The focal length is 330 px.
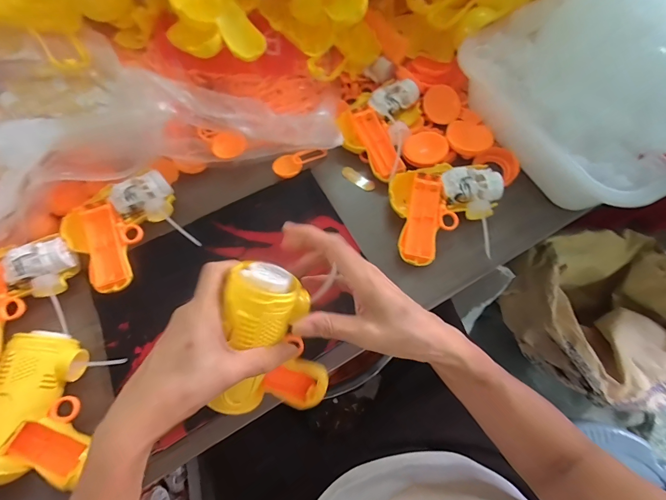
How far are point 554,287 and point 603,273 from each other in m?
0.300

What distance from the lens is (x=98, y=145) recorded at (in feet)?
1.285

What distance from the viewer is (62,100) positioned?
40.0cm

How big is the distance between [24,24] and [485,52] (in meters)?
0.574

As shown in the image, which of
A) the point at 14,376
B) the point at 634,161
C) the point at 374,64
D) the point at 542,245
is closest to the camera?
the point at 14,376

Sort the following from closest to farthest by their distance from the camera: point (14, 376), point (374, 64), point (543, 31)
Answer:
point (14, 376) → point (543, 31) → point (374, 64)

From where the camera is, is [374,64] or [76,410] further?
[374,64]

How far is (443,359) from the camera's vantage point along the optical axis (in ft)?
0.857

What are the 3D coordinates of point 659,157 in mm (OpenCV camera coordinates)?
(347, -99, 351)

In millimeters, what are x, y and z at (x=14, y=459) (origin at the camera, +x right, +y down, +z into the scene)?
(-292, 192, 302)

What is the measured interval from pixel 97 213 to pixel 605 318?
43.63 inches

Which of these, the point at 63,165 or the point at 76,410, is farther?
the point at 63,165

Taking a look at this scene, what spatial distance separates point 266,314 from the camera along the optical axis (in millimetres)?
253

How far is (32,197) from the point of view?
390mm

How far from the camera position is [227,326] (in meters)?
0.258

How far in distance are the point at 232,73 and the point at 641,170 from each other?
52.8 cm

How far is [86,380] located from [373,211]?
0.383m

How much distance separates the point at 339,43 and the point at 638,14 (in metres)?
0.366

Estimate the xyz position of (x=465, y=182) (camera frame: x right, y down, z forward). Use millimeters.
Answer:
(163, -84, 407)

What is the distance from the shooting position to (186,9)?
0.386 metres

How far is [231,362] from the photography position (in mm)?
244

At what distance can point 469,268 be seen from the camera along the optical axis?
0.416 metres
